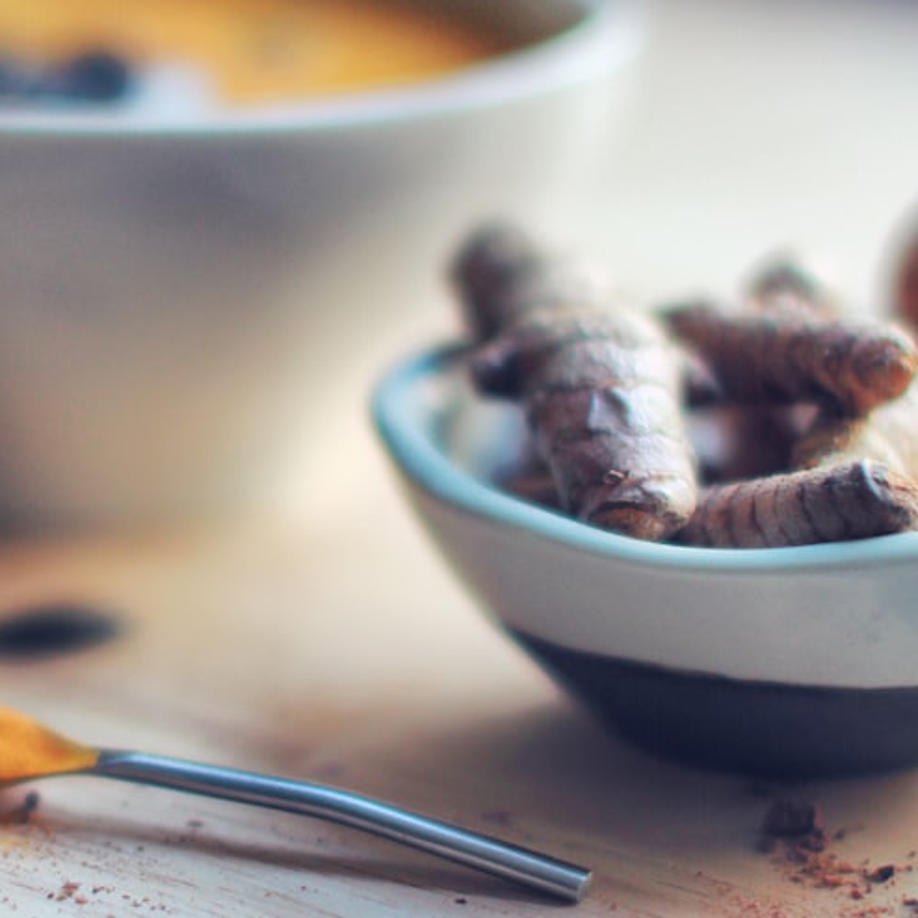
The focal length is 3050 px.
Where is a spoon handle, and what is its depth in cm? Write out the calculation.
Location: (352, 818)
Endpoints: (103, 751), (590, 881)
Span in the image = √((590 − 103)² + (881 − 751)²) = 504 px
True span ≈ 6.6 cm
Distance from the camera = focal length × true span ÷ span in the image = 3050 × 6.6 ÷ 504 = 39.9 cm
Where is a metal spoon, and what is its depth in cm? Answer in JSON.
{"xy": [58, 753], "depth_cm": 41.1}
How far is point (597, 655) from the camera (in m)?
0.40
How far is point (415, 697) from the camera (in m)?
0.45
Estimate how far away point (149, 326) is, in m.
0.48
